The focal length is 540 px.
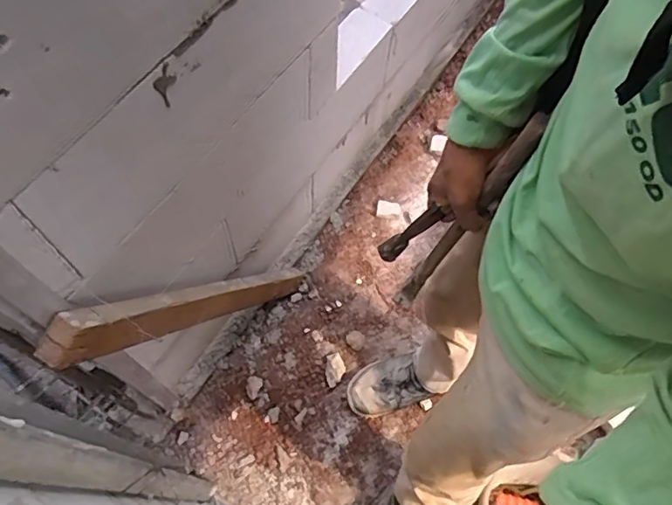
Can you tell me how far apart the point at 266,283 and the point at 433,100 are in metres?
0.91

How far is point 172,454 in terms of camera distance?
1196 mm

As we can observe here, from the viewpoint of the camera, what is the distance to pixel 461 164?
0.56 metres

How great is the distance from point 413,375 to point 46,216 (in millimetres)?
868

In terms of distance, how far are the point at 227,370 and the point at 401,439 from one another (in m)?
0.44

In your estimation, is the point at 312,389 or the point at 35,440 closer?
the point at 35,440

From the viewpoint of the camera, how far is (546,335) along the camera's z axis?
0.51 m

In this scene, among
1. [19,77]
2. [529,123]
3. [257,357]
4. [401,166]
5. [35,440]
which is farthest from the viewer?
[401,166]

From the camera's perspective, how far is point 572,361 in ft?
1.65

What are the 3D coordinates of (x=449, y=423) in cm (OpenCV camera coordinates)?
(14.3, 21.4, 67.8)

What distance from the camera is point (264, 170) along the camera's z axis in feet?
3.33

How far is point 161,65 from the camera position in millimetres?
593

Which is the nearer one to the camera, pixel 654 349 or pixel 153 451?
pixel 654 349

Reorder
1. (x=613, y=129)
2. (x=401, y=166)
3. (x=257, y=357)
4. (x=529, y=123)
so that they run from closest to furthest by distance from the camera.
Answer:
(x=613, y=129), (x=529, y=123), (x=257, y=357), (x=401, y=166)

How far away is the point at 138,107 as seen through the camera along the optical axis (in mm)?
599

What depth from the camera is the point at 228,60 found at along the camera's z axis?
0.70 metres

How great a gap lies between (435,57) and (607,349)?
1408 mm

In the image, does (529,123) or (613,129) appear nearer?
(613,129)

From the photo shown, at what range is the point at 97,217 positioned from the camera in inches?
25.27

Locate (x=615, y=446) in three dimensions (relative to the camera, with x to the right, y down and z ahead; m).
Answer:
(0.200, 0.138, 0.386)

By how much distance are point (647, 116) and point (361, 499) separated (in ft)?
3.61

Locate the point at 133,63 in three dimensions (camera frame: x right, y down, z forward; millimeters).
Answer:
(-208, -195, 555)

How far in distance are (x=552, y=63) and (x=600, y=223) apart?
0.618ft
